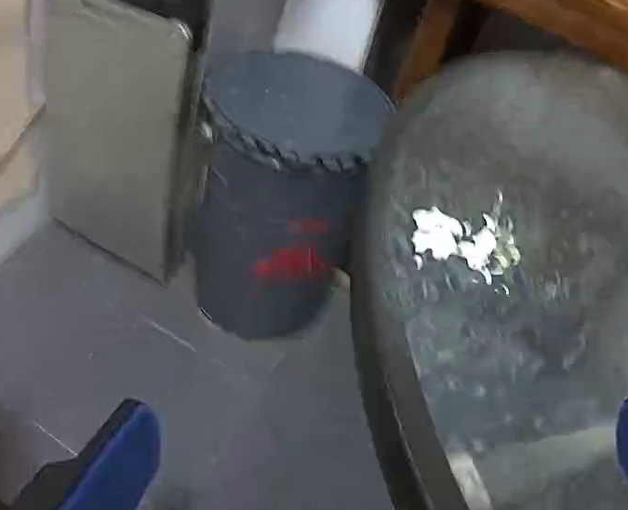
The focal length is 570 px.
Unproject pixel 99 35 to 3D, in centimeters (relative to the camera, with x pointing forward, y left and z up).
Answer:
(81.7, 35.2, 34.2)

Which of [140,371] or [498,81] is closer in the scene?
[498,81]

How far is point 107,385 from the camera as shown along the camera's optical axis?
925 millimetres

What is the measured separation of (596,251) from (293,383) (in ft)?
2.52

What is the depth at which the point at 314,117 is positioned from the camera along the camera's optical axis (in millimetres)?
840

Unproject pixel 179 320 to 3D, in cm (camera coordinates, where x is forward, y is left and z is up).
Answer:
(105.6, 25.7, -12.4)

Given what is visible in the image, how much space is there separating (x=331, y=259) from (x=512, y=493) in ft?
2.57

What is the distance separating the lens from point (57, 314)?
100.0 cm

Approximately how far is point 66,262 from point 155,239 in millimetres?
221

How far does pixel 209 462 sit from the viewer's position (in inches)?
34.28

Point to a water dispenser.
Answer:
[140,16]

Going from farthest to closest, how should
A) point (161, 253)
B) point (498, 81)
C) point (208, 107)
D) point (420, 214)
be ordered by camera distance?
point (161, 253), point (208, 107), point (498, 81), point (420, 214)

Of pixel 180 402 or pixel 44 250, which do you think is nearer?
pixel 180 402

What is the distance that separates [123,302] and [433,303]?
35.79 inches

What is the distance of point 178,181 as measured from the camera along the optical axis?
3.138 feet

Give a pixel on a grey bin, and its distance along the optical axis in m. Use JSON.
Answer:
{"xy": [278, 202], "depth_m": 0.834}

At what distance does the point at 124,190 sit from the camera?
993 mm

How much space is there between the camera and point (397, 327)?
0.779ft

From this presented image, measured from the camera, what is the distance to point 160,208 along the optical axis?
977 mm
